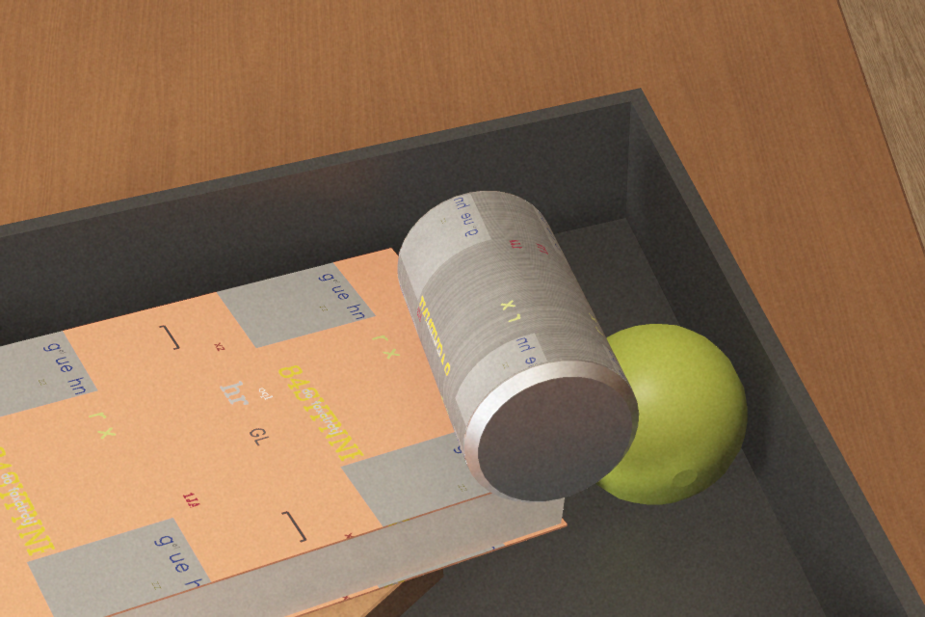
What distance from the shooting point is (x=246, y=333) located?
76.3 centimetres

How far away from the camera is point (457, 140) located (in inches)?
32.02

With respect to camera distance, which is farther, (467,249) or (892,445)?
(892,445)

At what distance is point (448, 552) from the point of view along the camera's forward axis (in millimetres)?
708

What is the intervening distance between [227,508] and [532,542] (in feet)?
0.448

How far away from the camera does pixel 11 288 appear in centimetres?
80.2

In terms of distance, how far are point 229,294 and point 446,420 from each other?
11.8cm

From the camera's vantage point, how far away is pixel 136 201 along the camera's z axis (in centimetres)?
79.2

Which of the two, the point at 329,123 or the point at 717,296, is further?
the point at 329,123

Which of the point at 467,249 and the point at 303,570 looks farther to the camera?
the point at 467,249

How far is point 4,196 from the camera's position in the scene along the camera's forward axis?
908mm

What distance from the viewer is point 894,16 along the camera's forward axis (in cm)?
235.1

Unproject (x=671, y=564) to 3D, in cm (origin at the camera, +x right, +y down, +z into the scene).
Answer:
(8.3, 10.2, 74.2)

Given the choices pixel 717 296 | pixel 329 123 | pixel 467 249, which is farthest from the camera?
pixel 329 123

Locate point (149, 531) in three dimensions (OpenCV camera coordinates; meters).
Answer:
(-0.112, 0.080, 0.667)

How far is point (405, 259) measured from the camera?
74.5cm

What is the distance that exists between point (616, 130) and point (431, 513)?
0.751 feet

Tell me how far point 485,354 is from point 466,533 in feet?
0.257

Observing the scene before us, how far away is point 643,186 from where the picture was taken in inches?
32.97

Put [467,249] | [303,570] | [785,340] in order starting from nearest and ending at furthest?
[303,570]
[467,249]
[785,340]

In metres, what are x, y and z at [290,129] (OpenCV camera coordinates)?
(-0.086, -0.090, 0.934)

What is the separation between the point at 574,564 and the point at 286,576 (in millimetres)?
131

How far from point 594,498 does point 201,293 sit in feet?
0.668
